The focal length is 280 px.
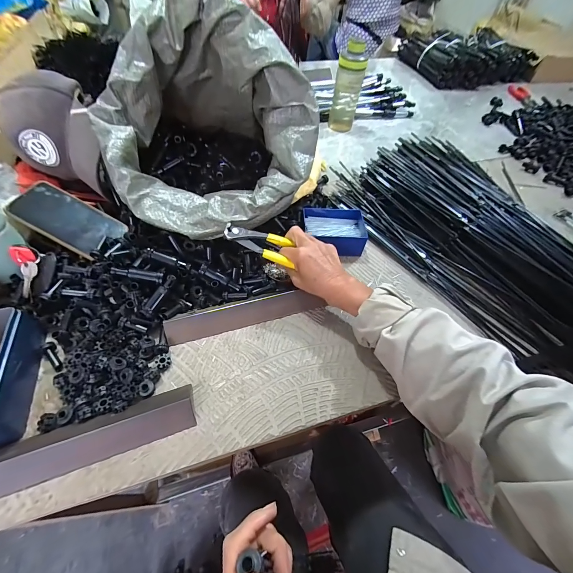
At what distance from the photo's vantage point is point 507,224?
47.6 cm

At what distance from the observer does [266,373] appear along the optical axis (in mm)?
374

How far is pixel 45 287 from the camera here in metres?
0.403

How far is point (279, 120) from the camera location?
448mm

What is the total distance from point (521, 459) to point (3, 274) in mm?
644

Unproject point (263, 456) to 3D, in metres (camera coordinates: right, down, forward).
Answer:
(-0.073, 0.538, 0.894)

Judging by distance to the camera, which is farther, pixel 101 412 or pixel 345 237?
pixel 345 237

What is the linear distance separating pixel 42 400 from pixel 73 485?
0.372ft

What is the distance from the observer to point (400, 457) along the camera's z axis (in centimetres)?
103.1

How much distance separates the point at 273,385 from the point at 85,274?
0.308 meters

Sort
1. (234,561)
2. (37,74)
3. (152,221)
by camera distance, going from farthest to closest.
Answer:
(37,74) → (152,221) → (234,561)

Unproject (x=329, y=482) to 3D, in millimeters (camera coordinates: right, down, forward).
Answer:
(80, 368, 529)

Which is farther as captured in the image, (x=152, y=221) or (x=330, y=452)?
(x=330, y=452)

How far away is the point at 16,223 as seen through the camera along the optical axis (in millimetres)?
435

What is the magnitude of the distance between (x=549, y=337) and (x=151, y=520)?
118.0 centimetres

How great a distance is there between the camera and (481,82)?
1.139m

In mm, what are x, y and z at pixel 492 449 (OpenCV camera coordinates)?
(198, 156, 271)

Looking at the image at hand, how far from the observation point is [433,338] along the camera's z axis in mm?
309

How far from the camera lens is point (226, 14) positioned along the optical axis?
1.274ft

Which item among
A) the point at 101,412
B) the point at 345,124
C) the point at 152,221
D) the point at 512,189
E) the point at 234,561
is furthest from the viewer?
the point at 345,124

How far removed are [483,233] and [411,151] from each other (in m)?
0.238

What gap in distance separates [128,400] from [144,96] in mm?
438

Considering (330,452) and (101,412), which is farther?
(330,452)
